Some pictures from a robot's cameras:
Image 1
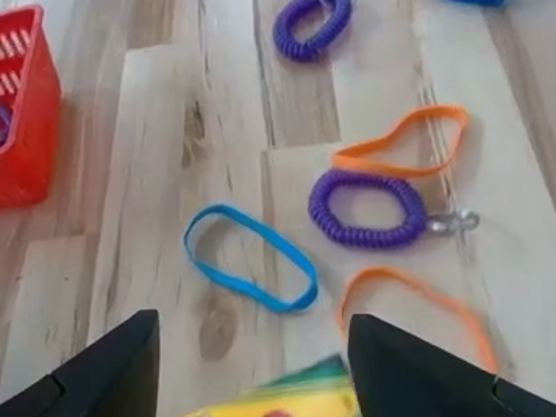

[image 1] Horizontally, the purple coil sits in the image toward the right.
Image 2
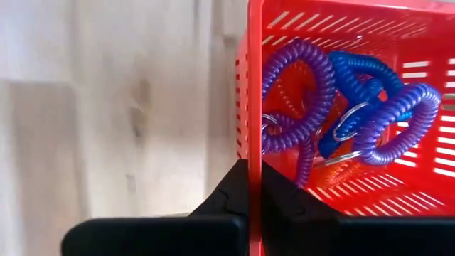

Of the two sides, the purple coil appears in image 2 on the right.
